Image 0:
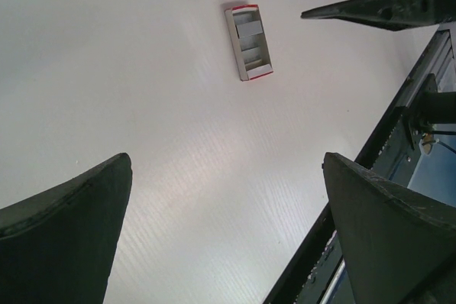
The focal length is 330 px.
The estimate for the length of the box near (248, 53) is 7 cm.
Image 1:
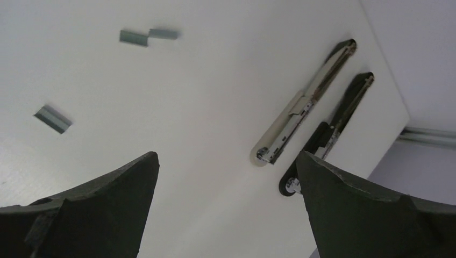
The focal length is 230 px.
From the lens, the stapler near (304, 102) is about 39 cm away.
